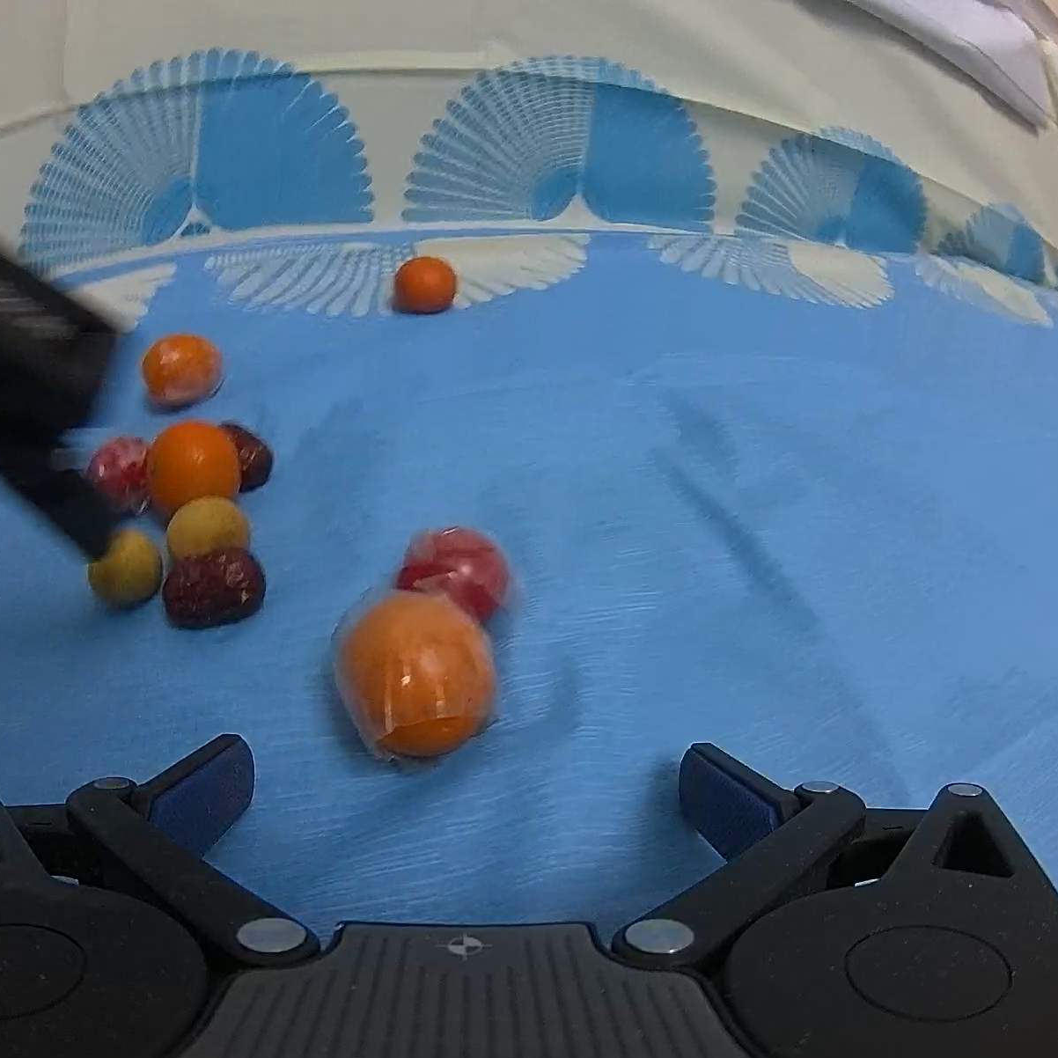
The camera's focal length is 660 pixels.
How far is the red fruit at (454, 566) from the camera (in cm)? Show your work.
Real size ~ 3.0 cm
Opposite edges: (408, 547), (508, 589)
Apparent size = sqrt((508 - 408)**2 + (589 - 547)**2) = 108 px
Depth = focal length * real size / apparent size = 660 * 3.0 / 108 = 18.3 cm
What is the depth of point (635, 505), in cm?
22.2
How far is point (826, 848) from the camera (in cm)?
7.1
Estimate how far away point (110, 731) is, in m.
0.160
